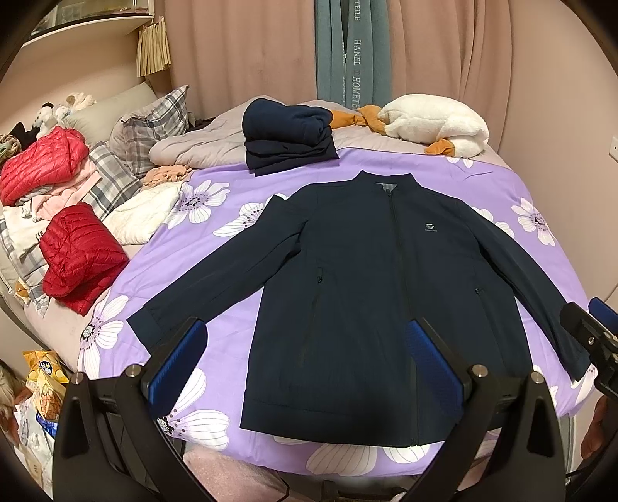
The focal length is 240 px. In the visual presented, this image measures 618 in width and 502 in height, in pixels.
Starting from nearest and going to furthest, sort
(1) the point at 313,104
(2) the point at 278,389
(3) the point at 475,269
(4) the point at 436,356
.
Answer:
(4) the point at 436,356, (2) the point at 278,389, (3) the point at 475,269, (1) the point at 313,104

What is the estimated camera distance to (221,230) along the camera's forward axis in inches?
21.73

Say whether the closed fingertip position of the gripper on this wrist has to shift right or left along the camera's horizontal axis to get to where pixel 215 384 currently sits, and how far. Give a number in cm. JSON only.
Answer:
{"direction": "left", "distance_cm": 14.0}

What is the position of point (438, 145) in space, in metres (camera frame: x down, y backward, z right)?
(-0.401, -0.730, 0.489)

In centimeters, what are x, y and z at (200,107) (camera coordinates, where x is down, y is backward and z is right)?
(-99.2, -128.3, -74.7)

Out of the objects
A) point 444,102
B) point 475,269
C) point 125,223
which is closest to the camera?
point 475,269

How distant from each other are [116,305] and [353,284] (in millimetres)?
514

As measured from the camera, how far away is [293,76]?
3.704ft

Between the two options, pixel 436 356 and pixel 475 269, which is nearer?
pixel 436 356

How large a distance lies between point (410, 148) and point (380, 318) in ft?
2.256

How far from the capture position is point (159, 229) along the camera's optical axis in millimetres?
556

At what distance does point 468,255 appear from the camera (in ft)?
1.374

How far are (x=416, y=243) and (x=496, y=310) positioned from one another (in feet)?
0.724

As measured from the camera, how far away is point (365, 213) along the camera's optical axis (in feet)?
1.789

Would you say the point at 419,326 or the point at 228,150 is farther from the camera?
the point at 228,150

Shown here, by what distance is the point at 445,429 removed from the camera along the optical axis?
211 mm

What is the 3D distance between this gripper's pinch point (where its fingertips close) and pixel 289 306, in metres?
0.261

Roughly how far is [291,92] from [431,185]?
3.493ft

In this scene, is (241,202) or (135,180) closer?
(241,202)

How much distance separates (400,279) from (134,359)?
51.6cm

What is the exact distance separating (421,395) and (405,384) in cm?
3.0

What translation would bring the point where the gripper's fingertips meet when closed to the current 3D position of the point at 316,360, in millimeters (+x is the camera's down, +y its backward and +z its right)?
(121, -183, 11)

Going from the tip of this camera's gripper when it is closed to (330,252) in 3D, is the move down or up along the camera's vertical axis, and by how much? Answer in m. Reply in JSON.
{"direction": "up", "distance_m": 0.034}

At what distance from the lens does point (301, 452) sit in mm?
222

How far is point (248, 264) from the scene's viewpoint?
42.9 cm

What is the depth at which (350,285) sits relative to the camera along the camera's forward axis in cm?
41.2

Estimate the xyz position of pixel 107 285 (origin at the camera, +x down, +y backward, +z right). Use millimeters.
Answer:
(83, -418, -492)
